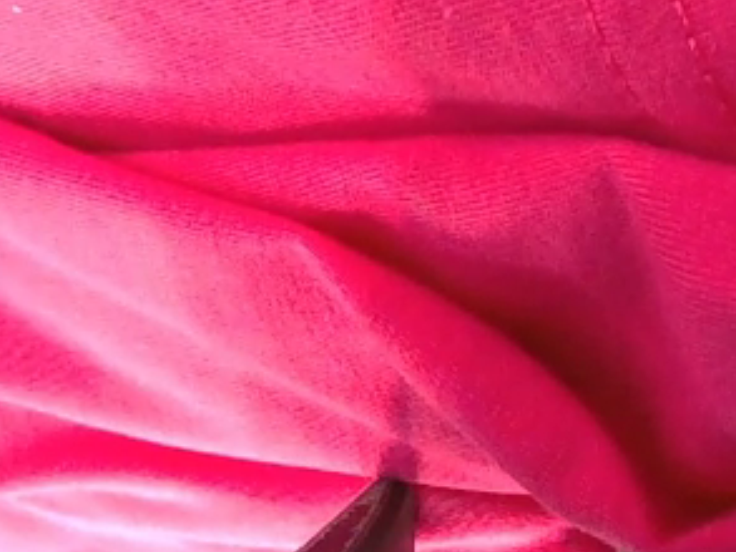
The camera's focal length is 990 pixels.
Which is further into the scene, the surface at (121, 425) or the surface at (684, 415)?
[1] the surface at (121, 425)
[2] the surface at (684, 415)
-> 1
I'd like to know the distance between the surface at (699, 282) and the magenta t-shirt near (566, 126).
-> 1.8 cm
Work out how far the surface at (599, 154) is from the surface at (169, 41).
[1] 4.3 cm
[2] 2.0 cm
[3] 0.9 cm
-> 1
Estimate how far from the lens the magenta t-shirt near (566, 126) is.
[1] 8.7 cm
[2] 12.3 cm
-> 1
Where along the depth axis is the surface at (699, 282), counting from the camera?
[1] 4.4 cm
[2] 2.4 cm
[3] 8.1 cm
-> 3
